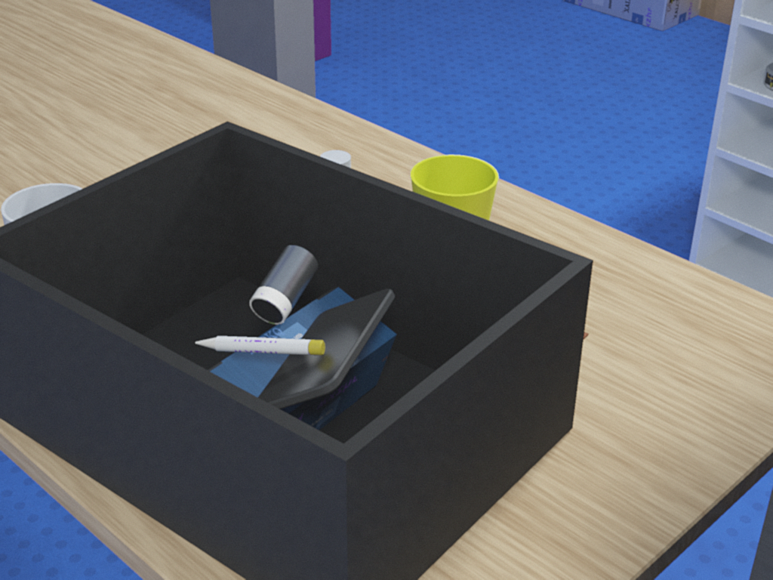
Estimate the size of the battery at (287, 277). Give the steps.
True size ≈ 6.8 cm
Endpoints: (262, 318), (305, 250)
Size in pixels = sqrt((305 - 262)^2 + (318 - 250)^2) = 80 px
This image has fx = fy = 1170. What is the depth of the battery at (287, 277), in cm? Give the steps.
Distance = focal length * true size / size in pixels = 1170 * 6.8 / 80 = 99.5 cm
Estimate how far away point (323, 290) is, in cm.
111.8
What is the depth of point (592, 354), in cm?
109.7
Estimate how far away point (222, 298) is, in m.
1.162
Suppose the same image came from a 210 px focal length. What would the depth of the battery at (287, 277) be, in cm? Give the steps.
Distance = focal length * true size / size in pixels = 210 * 6.8 / 80 = 17.9 cm
